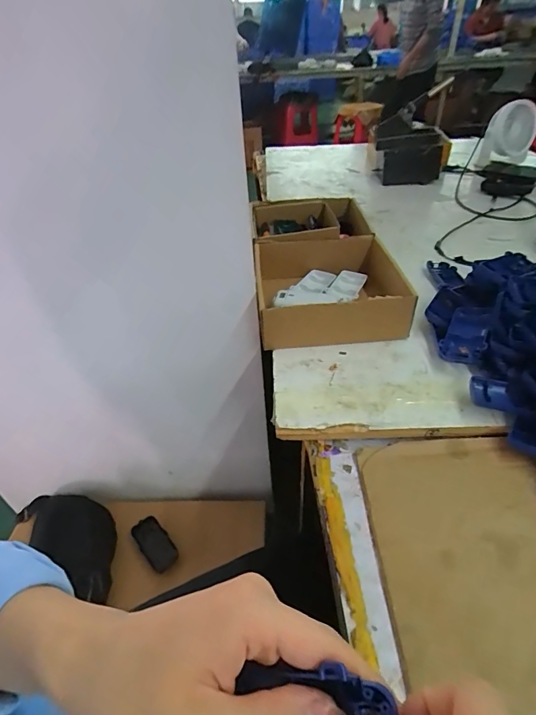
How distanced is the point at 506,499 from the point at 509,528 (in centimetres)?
3.0

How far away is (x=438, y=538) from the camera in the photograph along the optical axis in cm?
36.0

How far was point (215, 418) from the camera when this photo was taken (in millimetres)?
707

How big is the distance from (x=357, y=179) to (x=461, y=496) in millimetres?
889

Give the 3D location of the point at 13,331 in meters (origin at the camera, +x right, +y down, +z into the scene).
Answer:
(-0.356, -0.036, 0.554)

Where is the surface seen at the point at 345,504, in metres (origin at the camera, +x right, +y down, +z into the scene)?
(0.079, 0.150, 0.404)

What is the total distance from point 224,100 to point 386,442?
1.296ft

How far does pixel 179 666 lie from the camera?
6.24 inches

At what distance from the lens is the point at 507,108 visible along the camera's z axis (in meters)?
1.050

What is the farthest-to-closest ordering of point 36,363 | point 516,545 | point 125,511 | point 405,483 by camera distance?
point 125,511
point 36,363
point 405,483
point 516,545

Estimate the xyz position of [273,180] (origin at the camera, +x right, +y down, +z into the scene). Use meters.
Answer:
(0.016, -0.503, 1.128)

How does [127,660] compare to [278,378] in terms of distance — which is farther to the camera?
[278,378]

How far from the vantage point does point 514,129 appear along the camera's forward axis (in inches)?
42.40

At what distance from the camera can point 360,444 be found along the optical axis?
1.497 feet

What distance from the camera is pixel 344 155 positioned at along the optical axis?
117.3 cm

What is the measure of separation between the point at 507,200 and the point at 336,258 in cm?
51.8

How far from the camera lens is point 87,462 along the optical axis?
746 millimetres

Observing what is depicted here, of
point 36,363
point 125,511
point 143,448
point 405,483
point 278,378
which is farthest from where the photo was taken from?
point 125,511

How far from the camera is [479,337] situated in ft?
1.647

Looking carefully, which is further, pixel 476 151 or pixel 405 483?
pixel 476 151

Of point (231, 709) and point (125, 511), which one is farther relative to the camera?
point (125, 511)

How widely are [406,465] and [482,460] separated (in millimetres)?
80

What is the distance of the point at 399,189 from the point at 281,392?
757mm
